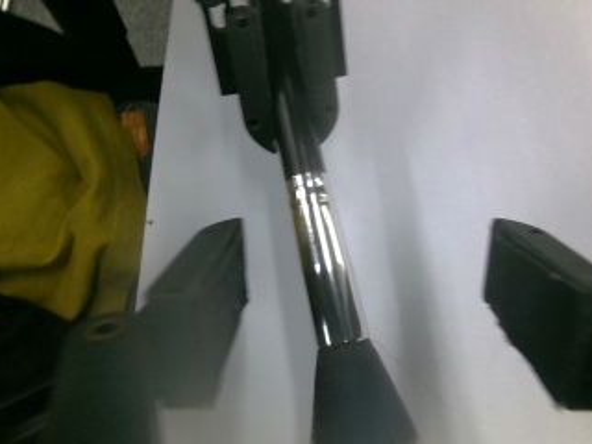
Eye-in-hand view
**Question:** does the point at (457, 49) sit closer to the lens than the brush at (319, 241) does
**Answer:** no

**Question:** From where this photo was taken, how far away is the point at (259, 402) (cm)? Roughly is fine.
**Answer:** The depth is 15 cm.

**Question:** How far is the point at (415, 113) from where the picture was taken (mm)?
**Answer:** I'd estimate 171 mm.

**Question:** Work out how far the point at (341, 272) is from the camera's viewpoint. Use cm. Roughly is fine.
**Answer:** Somewhere near 8 cm.

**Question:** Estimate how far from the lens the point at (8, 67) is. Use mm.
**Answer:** 299 mm.

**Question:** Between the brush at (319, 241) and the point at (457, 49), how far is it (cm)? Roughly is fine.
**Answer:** Somewhere around 14 cm.

